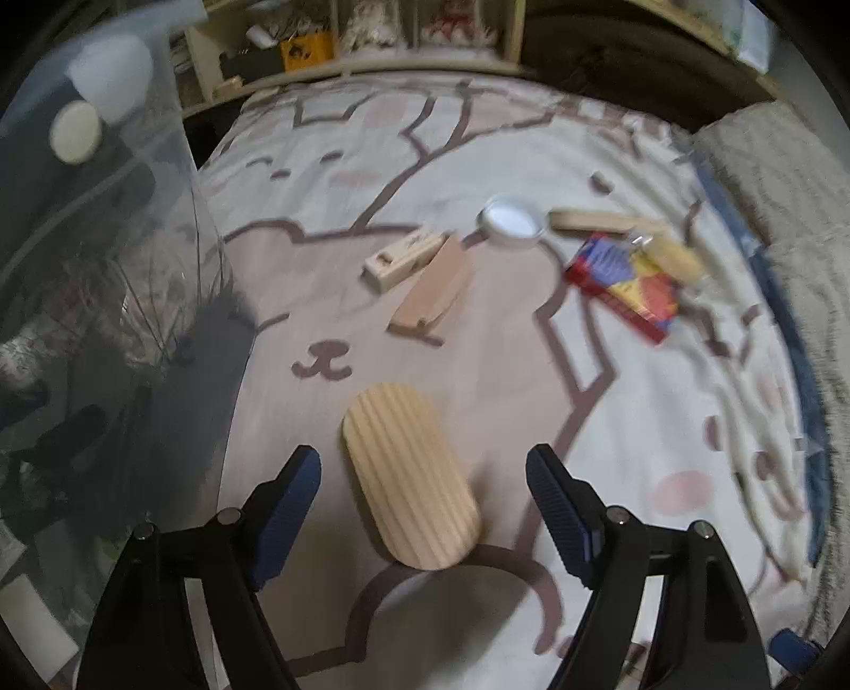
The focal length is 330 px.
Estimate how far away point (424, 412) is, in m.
0.156
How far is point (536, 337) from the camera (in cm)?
19.5
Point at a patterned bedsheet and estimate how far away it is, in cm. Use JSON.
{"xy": [683, 430], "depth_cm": 15.3}
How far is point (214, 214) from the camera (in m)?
0.244
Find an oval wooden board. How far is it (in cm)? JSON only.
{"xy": [417, 494], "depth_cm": 13.4}
